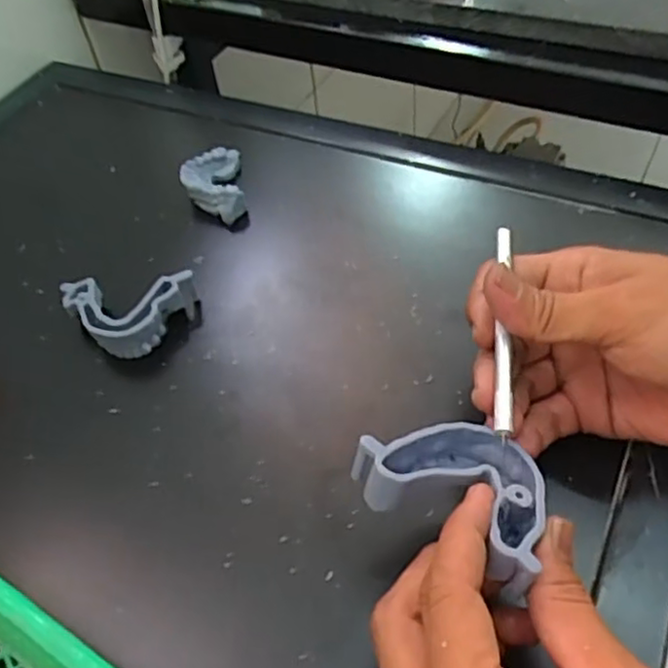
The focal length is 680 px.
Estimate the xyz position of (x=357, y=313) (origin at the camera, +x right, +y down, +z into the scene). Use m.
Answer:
(0.014, -0.013, 0.412)

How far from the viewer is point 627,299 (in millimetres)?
286

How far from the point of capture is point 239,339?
409 mm

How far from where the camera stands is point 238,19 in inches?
22.10

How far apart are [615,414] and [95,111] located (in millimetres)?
491

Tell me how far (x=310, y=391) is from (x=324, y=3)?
1.137 feet

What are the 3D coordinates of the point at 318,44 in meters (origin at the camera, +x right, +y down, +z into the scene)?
(-0.012, -0.229, 0.539)

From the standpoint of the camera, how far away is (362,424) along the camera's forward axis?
0.366 metres

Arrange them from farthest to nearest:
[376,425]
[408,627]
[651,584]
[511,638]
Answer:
[376,425]
[651,584]
[511,638]
[408,627]

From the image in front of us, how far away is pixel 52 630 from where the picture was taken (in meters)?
0.253

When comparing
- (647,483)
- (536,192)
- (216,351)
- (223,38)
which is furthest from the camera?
(223,38)

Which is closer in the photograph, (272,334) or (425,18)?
(272,334)

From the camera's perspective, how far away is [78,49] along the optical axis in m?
0.698

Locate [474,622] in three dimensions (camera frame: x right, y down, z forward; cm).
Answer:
(4.5, 9.3, 22.0)

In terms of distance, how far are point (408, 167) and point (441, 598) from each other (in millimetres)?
343

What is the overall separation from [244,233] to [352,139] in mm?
121

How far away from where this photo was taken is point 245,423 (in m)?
0.370

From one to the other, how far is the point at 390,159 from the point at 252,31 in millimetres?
170

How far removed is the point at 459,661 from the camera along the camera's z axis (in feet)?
0.697

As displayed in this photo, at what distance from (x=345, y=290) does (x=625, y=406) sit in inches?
6.98

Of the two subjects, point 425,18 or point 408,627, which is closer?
point 408,627

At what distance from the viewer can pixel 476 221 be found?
0.463m

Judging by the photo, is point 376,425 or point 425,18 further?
point 425,18
